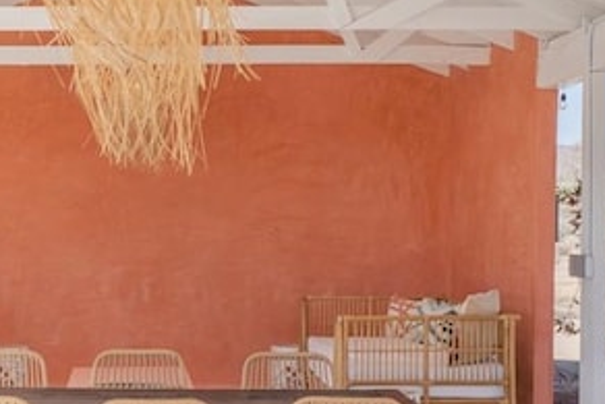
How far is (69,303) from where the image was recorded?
891cm

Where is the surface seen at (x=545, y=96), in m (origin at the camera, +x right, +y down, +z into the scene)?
(1.70, -0.74, 7.43)

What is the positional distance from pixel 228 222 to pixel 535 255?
116 inches

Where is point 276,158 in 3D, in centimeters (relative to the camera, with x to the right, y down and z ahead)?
(-25, -39, 924)

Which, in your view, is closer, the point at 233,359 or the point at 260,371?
the point at 260,371

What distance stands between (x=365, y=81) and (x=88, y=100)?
23.1 feet

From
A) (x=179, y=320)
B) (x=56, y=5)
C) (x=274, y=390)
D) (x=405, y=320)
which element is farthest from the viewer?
(x=179, y=320)

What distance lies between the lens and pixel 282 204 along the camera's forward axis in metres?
9.23

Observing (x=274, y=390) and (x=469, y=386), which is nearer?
(x=274, y=390)

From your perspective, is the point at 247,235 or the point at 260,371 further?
the point at 247,235

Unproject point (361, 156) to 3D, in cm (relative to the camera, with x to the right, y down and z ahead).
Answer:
(53, -41, 934)

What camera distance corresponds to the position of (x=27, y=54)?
777 centimetres

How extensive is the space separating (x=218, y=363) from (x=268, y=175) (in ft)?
5.86

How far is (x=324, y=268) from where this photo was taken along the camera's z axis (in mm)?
9247

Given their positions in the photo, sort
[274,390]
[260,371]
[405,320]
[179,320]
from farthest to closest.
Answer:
[179,320]
[405,320]
[260,371]
[274,390]

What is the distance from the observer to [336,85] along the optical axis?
9.33 metres

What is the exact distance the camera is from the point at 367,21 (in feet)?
21.3

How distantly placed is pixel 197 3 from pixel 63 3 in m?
0.36

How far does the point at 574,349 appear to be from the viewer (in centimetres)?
1207

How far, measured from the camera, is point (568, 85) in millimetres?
7335

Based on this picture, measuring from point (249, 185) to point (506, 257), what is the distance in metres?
2.54

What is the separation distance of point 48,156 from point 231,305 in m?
2.15

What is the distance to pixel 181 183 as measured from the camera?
359 inches
